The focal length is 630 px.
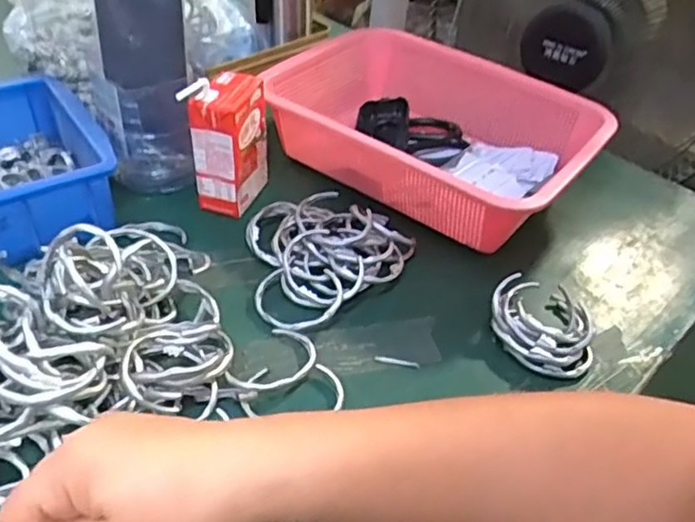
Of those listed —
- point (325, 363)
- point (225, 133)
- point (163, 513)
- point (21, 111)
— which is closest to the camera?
point (163, 513)

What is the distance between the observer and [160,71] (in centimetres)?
55.2

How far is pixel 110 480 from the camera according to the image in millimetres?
240

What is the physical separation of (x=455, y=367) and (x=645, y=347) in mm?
150

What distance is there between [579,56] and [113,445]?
1.979 feet

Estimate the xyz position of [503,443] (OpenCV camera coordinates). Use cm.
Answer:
(6.4, 7.5, 26.0)

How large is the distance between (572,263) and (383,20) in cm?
34.6

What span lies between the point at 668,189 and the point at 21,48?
0.645m

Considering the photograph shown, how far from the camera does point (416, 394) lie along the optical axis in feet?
1.441

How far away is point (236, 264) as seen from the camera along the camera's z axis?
1.672 ft

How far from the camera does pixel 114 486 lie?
0.239 metres

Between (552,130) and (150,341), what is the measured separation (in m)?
0.426

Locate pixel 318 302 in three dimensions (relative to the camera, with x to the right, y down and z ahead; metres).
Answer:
(-0.022, 0.031, 0.479)

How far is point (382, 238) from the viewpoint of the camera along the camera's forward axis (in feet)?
1.695

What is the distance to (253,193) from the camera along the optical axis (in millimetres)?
578

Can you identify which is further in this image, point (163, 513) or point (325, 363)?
point (325, 363)

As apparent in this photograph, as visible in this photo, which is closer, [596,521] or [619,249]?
[596,521]

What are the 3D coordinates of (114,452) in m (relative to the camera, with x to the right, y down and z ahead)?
(-0.090, 0.074, 0.244)

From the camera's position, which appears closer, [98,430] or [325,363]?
[98,430]

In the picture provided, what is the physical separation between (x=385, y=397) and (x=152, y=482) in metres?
0.219

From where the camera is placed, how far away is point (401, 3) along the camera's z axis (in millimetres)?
687

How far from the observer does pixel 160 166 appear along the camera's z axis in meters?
0.588

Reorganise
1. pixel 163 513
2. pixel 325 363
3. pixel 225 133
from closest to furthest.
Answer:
pixel 163 513, pixel 325 363, pixel 225 133
